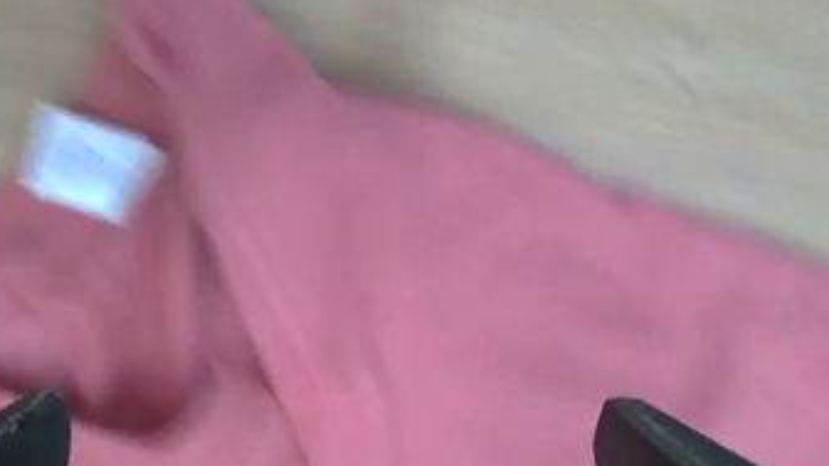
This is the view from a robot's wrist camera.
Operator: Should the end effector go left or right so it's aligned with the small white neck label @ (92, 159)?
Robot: Left.
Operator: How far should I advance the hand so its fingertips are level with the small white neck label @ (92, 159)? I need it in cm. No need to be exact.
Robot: ~14 centimetres.
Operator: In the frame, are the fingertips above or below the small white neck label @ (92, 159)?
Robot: Below.
